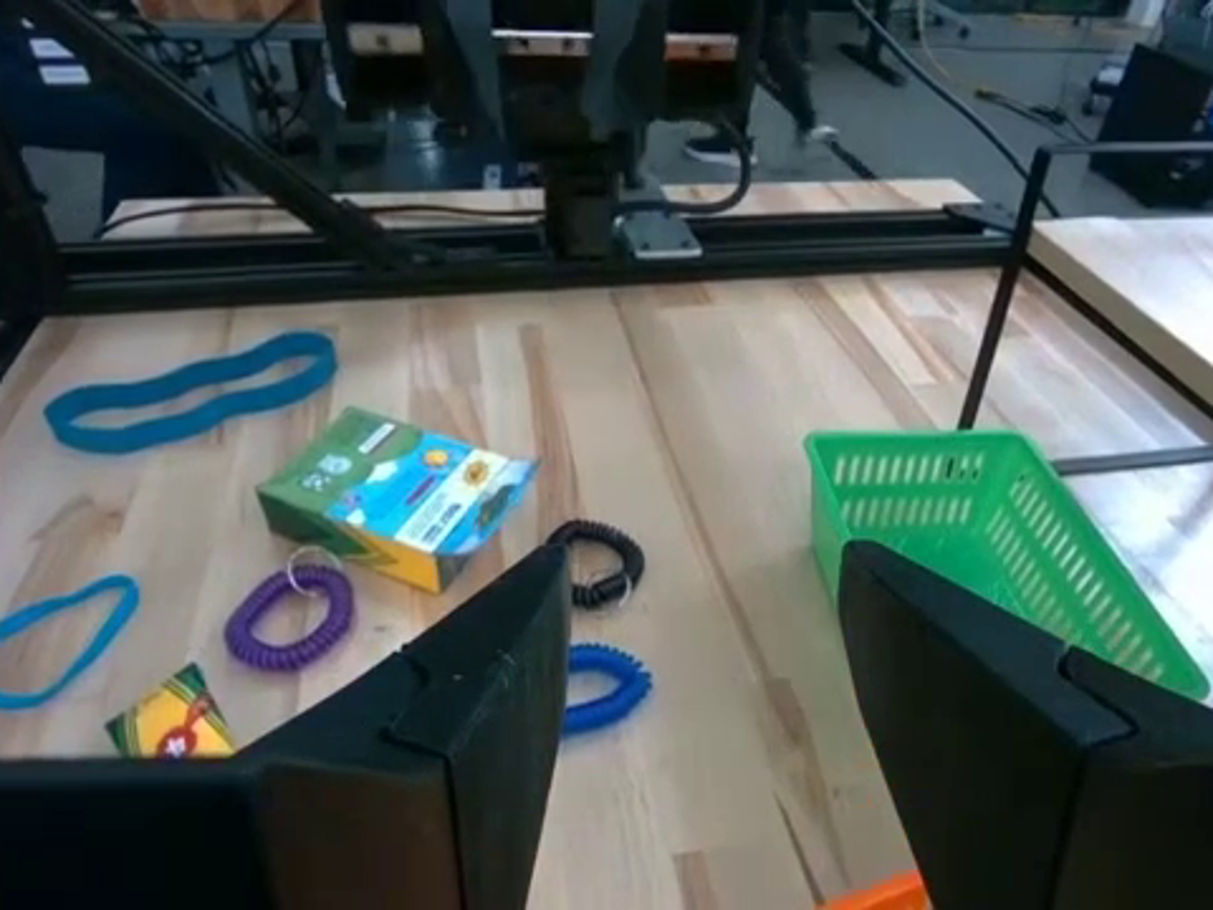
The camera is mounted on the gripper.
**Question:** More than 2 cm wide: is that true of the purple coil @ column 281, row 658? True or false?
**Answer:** true

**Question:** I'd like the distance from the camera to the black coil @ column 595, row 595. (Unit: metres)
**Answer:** 0.367 m

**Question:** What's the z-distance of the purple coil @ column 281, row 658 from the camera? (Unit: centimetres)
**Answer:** 33.2 cm

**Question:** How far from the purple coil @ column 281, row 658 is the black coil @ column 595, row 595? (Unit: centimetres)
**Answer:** 13.1 cm

